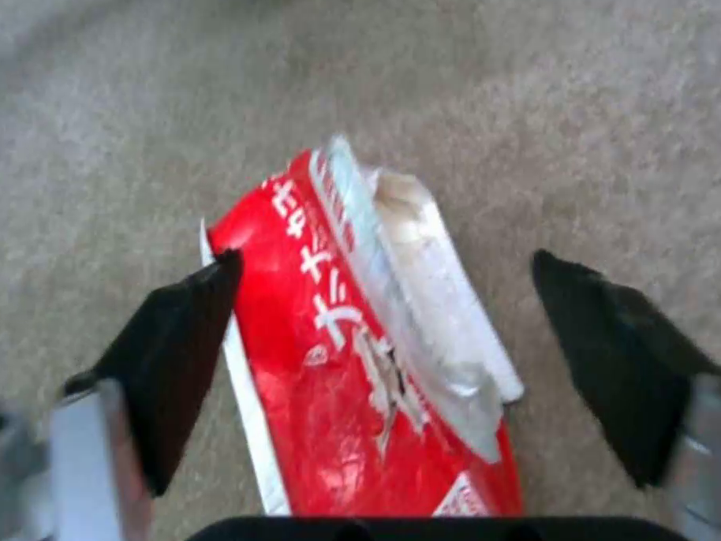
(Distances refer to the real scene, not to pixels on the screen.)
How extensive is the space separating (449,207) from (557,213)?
0.046m

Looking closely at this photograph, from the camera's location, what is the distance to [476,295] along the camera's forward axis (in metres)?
0.160

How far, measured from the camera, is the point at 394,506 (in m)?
0.120

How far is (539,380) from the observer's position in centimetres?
14.3

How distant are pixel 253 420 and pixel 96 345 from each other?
104 mm

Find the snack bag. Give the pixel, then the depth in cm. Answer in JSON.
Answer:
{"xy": [334, 353], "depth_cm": 14.7}

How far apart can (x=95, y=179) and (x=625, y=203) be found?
0.286m

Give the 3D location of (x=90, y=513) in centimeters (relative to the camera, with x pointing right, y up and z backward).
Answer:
(-4.0, -2.7, -5.6)

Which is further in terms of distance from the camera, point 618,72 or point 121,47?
point 121,47

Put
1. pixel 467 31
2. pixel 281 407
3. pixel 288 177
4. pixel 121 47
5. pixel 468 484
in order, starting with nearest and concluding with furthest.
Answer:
pixel 468 484 < pixel 281 407 < pixel 288 177 < pixel 467 31 < pixel 121 47

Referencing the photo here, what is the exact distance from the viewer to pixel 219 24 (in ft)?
0.869

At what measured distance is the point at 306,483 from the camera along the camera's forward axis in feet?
0.422

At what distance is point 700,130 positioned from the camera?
164mm

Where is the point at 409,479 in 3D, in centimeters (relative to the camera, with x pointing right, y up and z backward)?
(1.6, -5.0, -12.1)

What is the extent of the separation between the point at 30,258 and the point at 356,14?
22.4cm

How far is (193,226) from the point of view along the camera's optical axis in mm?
204

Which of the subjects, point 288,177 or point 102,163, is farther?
point 102,163

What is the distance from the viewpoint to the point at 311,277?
0.163 meters
